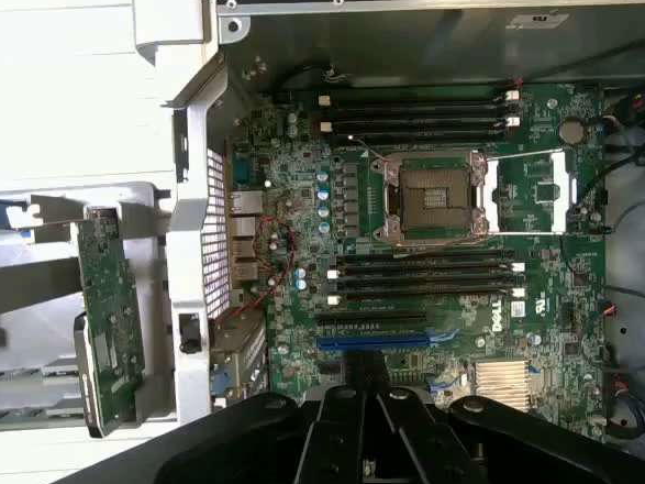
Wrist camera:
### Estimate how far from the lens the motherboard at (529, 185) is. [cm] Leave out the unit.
35.6

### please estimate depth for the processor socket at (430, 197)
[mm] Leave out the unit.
356

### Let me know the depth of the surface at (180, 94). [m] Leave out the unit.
0.212

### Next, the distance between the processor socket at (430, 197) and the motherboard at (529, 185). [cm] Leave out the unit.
8.4

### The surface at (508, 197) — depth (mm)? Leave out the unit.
357

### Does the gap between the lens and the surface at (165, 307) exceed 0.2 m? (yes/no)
yes

